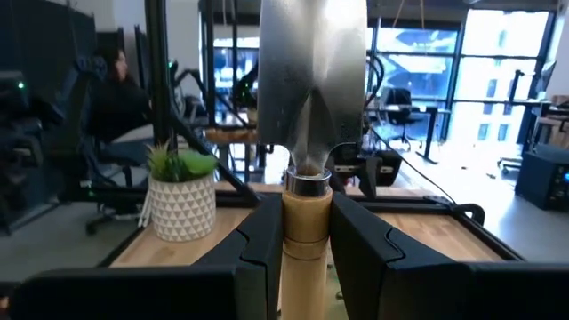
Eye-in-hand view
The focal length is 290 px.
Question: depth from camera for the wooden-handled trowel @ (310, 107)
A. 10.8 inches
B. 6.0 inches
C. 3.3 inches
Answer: C

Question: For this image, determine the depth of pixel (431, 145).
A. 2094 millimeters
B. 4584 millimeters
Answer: B

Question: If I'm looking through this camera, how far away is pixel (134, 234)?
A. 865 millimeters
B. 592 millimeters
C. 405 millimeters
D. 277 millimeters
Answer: B

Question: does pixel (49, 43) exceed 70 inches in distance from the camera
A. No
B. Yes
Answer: B

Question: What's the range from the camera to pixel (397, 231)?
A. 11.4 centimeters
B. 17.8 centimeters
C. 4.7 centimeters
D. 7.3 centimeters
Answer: D

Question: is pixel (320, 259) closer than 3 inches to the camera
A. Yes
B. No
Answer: B

